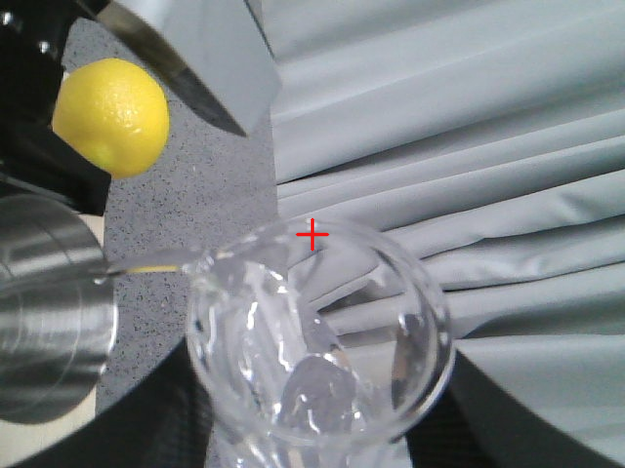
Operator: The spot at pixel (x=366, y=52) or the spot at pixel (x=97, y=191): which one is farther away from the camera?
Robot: spot at pixel (x=366, y=52)
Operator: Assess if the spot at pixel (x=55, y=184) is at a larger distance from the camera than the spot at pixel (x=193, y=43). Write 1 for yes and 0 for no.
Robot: 1
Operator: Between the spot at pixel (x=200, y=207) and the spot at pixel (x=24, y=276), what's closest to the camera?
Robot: spot at pixel (x=24, y=276)
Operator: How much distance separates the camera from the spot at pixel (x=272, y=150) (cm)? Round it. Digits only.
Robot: 68
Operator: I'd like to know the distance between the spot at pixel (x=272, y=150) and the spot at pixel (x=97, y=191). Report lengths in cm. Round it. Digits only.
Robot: 50
